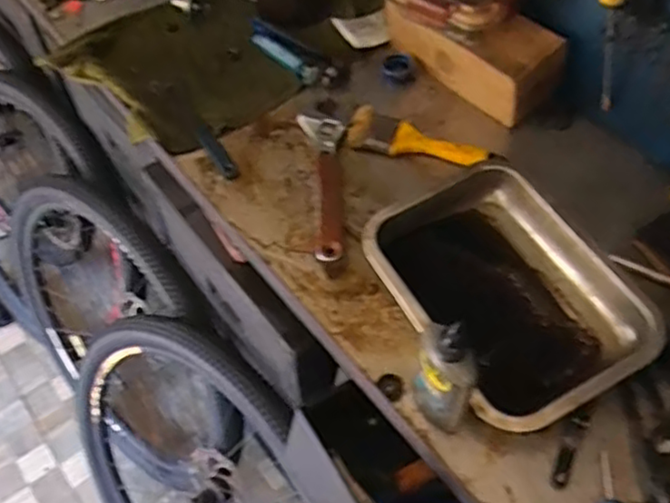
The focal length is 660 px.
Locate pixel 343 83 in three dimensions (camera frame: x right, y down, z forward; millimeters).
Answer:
(11, -210, 832)

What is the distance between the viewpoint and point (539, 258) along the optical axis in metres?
0.674

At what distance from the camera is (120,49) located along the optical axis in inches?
33.87

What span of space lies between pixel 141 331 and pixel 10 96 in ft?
1.910

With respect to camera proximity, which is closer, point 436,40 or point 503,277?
point 503,277

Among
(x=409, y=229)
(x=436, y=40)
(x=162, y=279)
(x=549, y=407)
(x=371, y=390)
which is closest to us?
(x=549, y=407)

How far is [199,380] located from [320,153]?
82.8 cm

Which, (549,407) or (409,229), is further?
(409,229)

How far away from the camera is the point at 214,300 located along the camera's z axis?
95.9cm

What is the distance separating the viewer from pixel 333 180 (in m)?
0.736

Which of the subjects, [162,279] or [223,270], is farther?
[162,279]

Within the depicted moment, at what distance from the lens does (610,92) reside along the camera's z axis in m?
0.729

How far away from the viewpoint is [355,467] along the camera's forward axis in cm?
81.6

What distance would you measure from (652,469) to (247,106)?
0.584 metres

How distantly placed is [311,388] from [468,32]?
43.6 cm

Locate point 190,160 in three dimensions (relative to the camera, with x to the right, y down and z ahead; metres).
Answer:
(-0.166, -0.104, 0.760)

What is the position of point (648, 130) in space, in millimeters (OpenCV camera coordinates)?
(338, -131, 716)

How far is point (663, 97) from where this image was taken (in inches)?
26.63

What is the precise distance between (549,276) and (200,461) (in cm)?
69.9

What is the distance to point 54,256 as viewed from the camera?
1593 mm

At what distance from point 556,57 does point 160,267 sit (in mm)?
701

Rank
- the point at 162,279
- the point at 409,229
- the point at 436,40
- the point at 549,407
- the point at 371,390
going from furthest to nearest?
the point at 162,279 > the point at 436,40 > the point at 409,229 > the point at 371,390 > the point at 549,407

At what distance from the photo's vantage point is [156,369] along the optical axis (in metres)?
1.461
